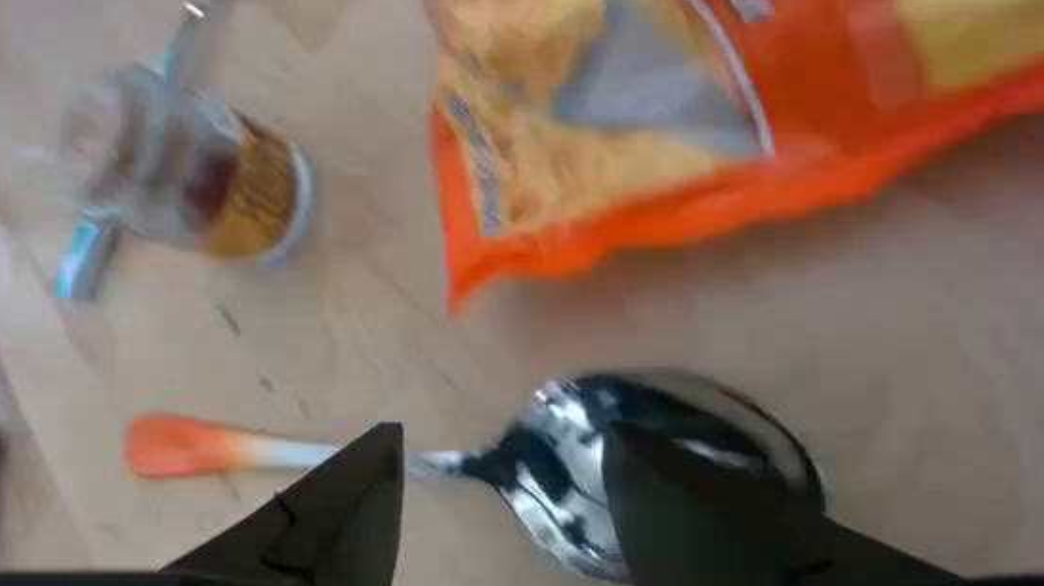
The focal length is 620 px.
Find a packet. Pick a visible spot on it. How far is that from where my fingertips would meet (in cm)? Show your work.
Where the fingertips would meet: pixel (501, 444), depth ≈ 10.9 cm
Packet: pixel (657, 117), depth ≈ 10.6 cm
Forward = object depth - fingertip depth = 10.6 - 10.9 = -0.3 cm
Right of the fingertips ≈ 2.7 cm
Down from the fingertips ≈ -5.7 cm
Straight-line distance = √(forward² + right² + down²) = √((-0.3)² + 2.7² + (-5.7)²) = 6.3 cm
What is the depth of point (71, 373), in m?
0.23
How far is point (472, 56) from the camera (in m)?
0.12
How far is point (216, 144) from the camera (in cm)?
15.0
